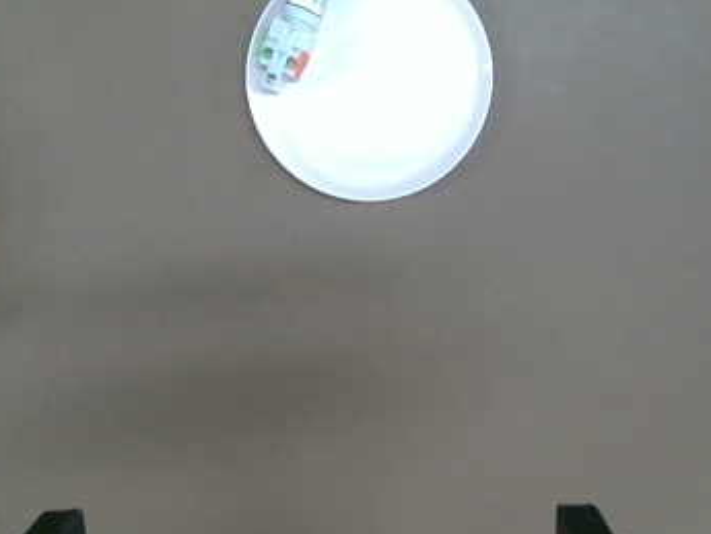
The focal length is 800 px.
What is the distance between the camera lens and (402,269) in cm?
62.9

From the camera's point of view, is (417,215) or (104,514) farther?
(104,514)

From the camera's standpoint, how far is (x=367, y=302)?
63.5cm

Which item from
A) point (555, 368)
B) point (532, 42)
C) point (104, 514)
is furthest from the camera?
point (104, 514)

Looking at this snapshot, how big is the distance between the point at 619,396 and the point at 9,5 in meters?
0.568

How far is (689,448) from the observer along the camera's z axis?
641 mm

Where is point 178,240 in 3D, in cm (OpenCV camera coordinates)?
(-14.0, -2.2, 63.4)

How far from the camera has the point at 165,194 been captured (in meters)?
0.628

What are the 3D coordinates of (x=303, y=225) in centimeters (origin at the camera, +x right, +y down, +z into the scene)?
(-4.0, -3.3, 62.7)

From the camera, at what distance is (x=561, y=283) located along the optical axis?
62.4 centimetres

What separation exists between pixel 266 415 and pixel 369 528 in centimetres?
12.8

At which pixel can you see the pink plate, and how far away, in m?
(411,126), 0.607 m

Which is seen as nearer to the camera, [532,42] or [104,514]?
[532,42]

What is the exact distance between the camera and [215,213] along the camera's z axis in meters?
0.629

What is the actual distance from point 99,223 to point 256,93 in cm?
16.4

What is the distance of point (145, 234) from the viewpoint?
24.98 inches

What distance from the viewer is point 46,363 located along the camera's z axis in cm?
65.7

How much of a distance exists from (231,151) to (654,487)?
0.434 metres
